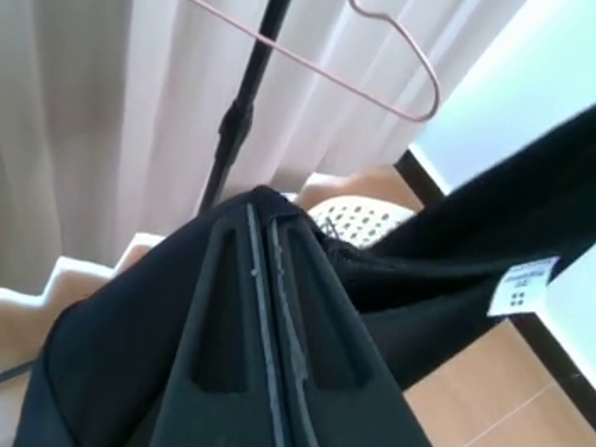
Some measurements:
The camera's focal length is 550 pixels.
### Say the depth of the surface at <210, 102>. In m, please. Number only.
1.049

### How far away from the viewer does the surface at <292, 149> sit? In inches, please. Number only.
54.7

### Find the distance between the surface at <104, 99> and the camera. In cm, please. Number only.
87.7

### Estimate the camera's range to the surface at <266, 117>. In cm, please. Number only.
119.5

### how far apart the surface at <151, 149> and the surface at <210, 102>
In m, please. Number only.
0.200

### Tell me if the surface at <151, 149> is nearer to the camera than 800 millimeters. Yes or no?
No.

